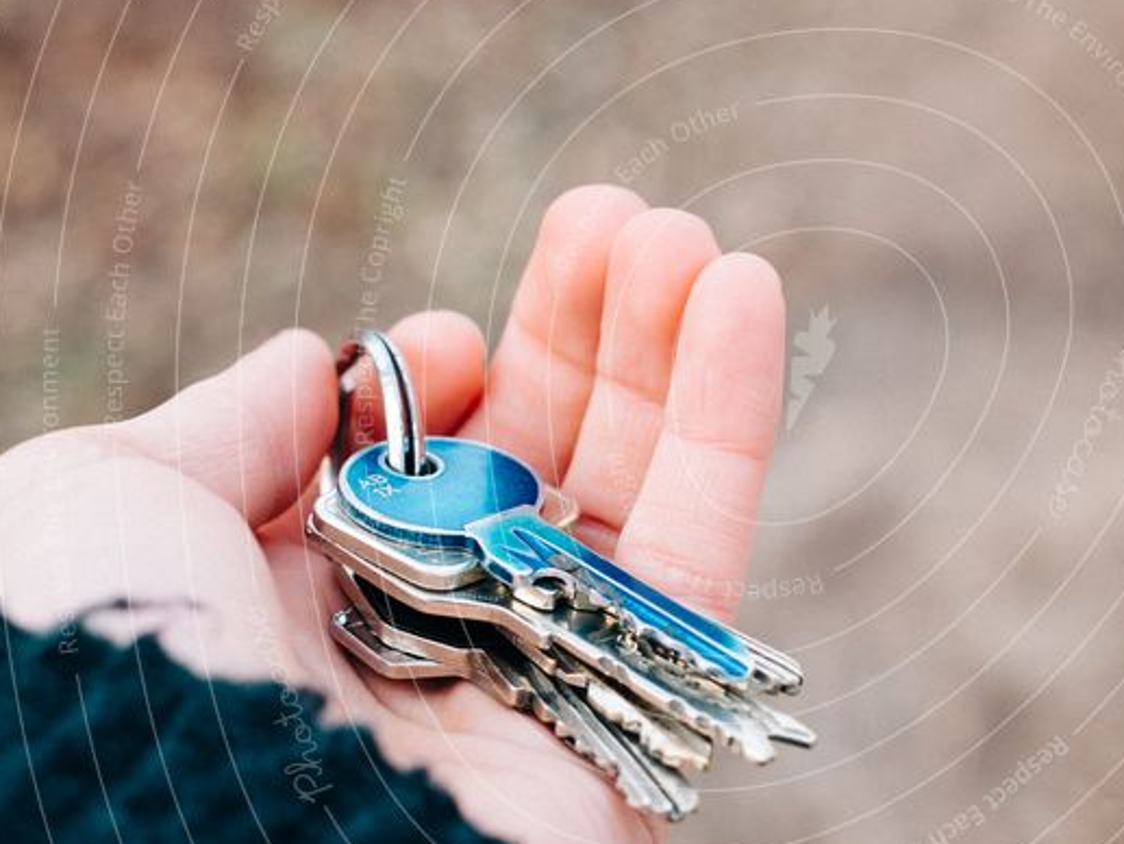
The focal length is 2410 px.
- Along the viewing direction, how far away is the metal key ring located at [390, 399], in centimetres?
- 27.6cm
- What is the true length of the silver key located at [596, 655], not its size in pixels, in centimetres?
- 5.6cm
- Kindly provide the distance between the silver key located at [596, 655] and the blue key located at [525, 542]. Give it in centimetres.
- 1.9cm
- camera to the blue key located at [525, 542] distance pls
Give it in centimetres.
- 26.5cm
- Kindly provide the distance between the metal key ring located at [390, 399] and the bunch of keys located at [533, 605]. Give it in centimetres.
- 3.4cm
